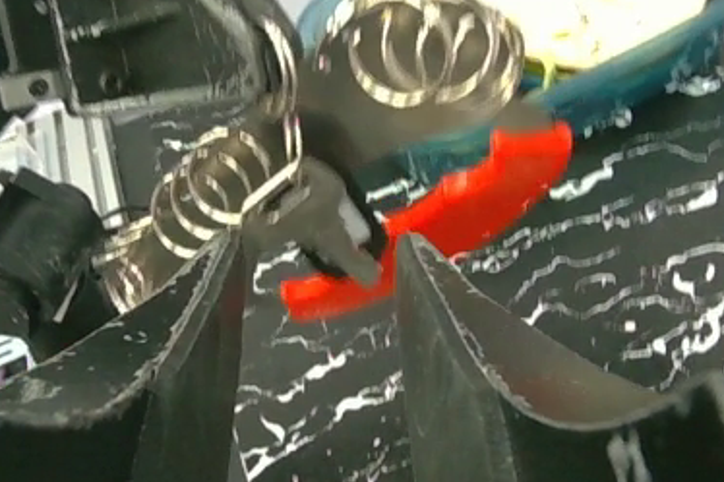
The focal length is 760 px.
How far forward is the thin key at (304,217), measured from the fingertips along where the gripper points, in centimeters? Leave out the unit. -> 1.9
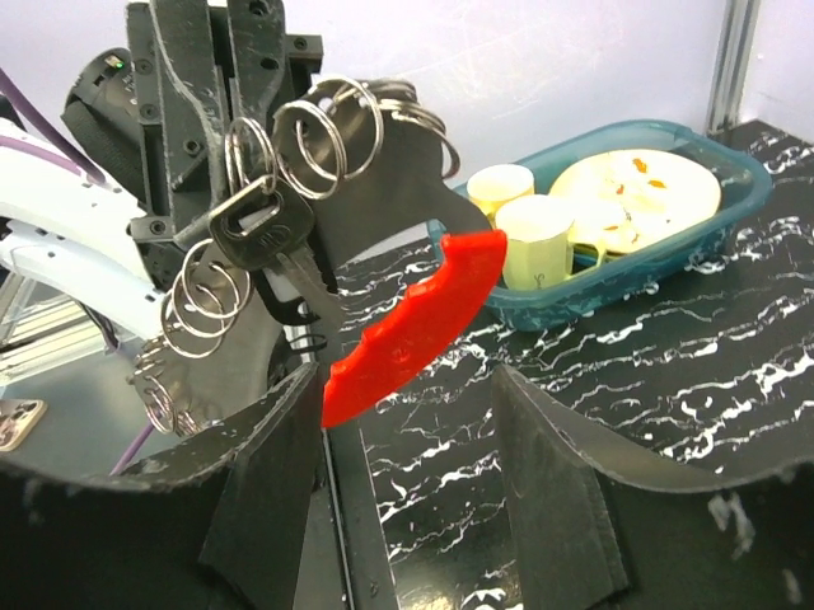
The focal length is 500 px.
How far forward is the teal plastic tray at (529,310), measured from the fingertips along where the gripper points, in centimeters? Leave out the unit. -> 27.7
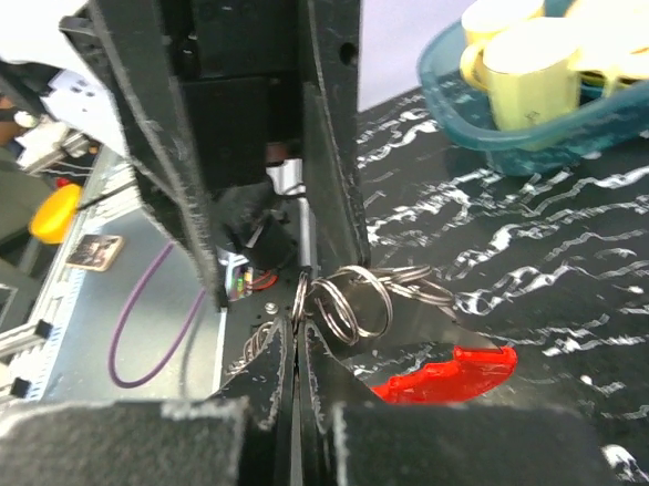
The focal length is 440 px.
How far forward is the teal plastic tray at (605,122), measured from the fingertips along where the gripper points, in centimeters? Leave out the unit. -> 29.3
